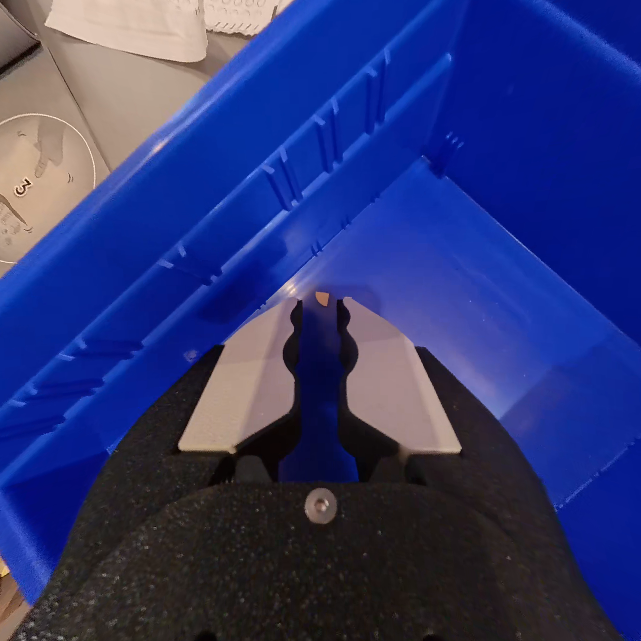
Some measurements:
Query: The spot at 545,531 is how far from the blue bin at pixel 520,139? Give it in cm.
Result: Straight line: 13.7 centimetres.
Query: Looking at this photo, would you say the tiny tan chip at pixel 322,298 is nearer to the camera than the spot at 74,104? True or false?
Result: True.
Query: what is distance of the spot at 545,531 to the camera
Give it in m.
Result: 0.050 metres or so.
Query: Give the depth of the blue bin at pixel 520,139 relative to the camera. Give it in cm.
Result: Approximately 11.2 centimetres.
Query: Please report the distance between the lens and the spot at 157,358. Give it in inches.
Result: The spot at 157,358 sits about 5.1 inches away.
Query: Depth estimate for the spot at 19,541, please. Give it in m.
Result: The spot at 19,541 sits about 0.115 metres away.
